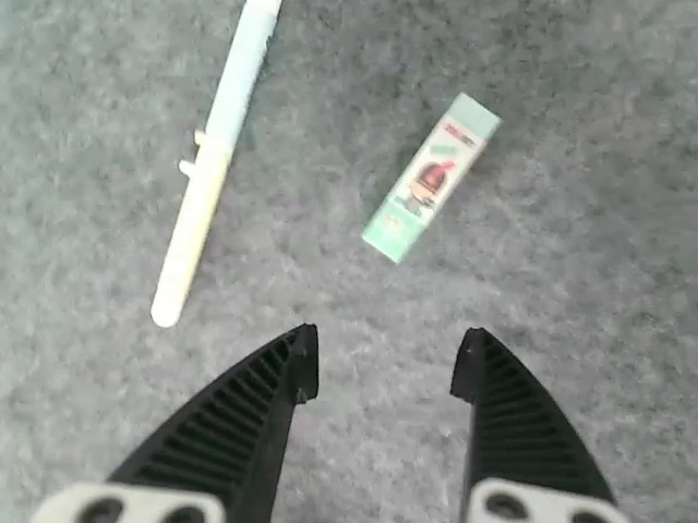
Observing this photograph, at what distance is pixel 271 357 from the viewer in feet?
0.388

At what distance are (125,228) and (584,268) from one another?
0.189m

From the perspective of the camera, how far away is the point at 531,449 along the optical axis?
87 mm

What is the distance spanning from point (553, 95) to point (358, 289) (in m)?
0.102

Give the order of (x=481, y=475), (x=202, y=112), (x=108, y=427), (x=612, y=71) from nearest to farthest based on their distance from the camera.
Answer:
(x=481, y=475) < (x=612, y=71) < (x=202, y=112) < (x=108, y=427)

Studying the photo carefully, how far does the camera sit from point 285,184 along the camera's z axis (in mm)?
200

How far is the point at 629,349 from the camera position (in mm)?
185

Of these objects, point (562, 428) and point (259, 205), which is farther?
point (259, 205)

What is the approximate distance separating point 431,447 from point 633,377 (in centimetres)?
8.3

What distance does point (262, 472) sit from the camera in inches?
3.52

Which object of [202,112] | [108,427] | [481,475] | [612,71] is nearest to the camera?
[481,475]

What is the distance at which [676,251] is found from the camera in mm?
177

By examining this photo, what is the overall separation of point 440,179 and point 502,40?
5.4 centimetres

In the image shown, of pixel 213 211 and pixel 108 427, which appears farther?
pixel 108 427

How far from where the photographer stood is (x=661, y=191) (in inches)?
6.85

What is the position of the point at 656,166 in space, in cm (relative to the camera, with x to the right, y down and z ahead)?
(10.4, -3.4, 17.3)

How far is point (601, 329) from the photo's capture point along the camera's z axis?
0.611 feet

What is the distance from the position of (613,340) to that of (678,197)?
0.056 metres

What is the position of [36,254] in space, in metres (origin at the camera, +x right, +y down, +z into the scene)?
(-0.148, -0.004, 0.227)

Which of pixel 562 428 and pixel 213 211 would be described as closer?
pixel 562 428

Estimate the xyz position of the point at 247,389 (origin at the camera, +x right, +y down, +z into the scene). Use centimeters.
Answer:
(-2.4, 2.7, 10.5)

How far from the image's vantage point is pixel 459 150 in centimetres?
17.4

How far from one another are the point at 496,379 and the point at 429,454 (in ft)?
0.378
